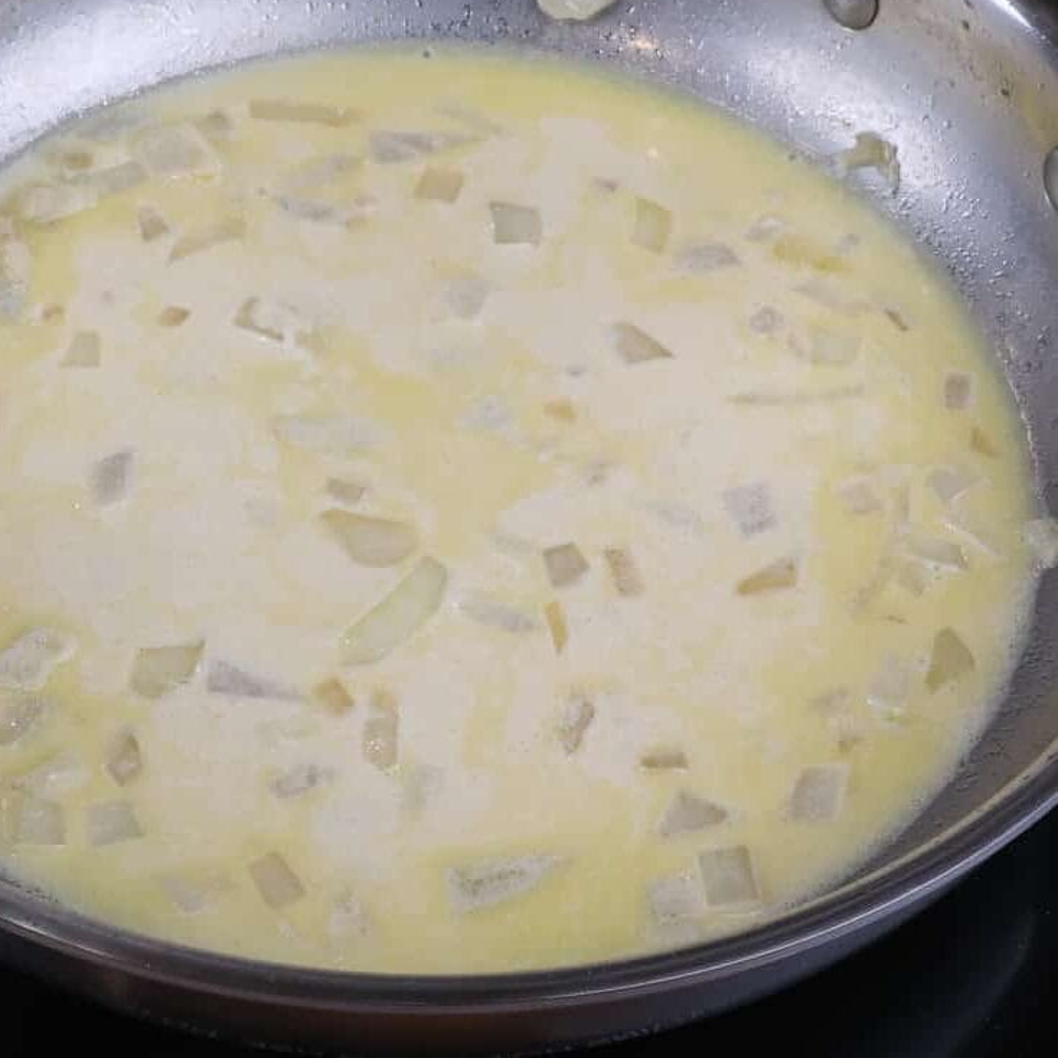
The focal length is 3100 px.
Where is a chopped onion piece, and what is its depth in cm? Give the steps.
Position in the image: (496, 879)
Endpoints: (449, 892), (561, 861)
Size in the image = sqrt((561 - 449)**2 + (892 - 861)**2) = 116 px
Actual size ~ 2.0 cm
Distance from the camera = focal length * actual size / size in the image = 3100 * 2.0 / 116 = 53.4 cm
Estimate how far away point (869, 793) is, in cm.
55.1
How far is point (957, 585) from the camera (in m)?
0.589
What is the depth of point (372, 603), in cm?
57.8
